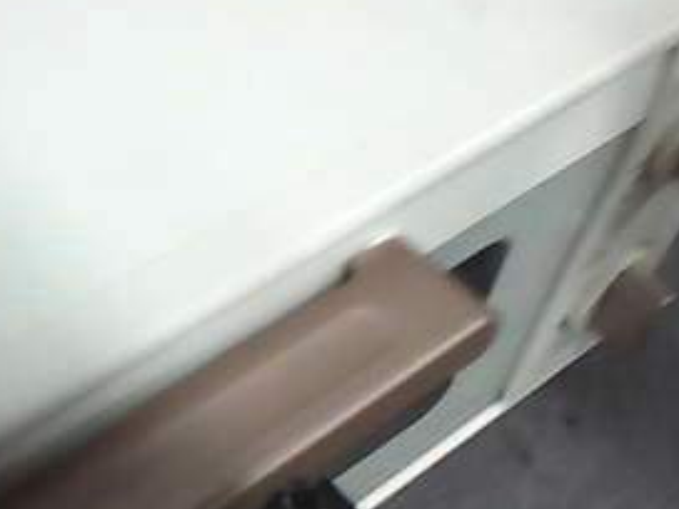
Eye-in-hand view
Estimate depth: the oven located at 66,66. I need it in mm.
It's roughly 221 mm from the lens.
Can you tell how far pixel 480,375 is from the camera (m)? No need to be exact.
Roughly 0.34 m.
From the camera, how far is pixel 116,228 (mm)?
The depth is 198 mm.
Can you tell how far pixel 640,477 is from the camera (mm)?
I'd say 412 mm.
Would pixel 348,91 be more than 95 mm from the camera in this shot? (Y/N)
Y
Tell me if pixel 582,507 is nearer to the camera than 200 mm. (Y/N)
N
